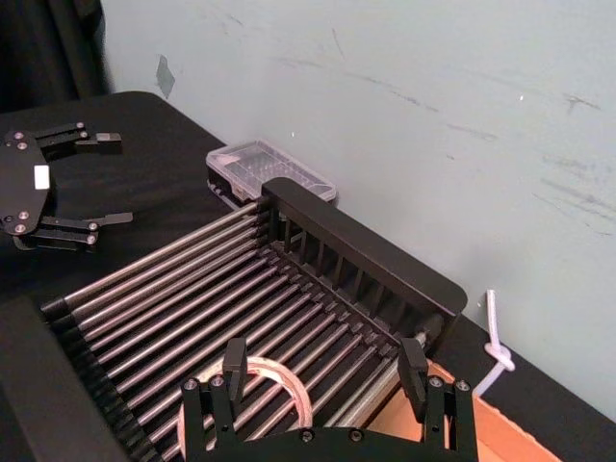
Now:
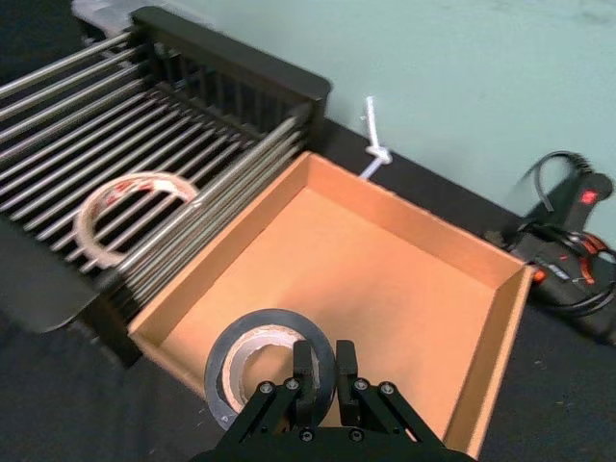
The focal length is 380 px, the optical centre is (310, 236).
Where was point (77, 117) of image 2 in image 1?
[194, 277]
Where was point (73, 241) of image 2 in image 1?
[173, 431]
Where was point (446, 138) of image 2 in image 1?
[585, 355]
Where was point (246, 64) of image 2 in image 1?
[375, 259]
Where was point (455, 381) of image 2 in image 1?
out of view
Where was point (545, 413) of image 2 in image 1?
out of view
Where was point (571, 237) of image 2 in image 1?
out of view
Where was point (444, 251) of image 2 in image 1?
out of view
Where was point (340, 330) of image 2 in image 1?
out of view
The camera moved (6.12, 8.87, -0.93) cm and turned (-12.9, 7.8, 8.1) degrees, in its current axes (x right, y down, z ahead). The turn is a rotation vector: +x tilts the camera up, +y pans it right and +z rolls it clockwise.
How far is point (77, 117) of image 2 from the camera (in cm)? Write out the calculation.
Same point in image 1: (194, 277)
Lens distortion: small
With the camera's turn undone = (194, 277) rotated by (12.9, -7.8, -8.1) degrees = (136, 212)
Shift in y = 212 - 117 = 95 px
Pixels from centre = 212 - 236 = -24 px
Depth = (focal length * move down - pixels from centre * move ahead) / shift = (380 * 8.87 - (-24) * (-0.93)) / 95 = (3370.6 - 22.32) / 95 = 3348.28 / 95 = 35.2 cm
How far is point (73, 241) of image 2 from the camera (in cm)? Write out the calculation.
Same point in image 1: (173, 431)
Lens distortion: small
With the camera's turn undone = (173, 431) rotated by (12.9, -7.8, -8.1) degrees = (150, 360)
Shift in y = 360 - 241 = 119 px
Pixels from centre = 360 - 236 = 124 px
Depth = (focal length * move down - pixels from centre * move ahead) / shift = (380 * 8.87 - 124 * (-0.93)) / 119 = (3370.6 - (-115.32)) / 119 = 3485.92 / 119 = 29.3 cm
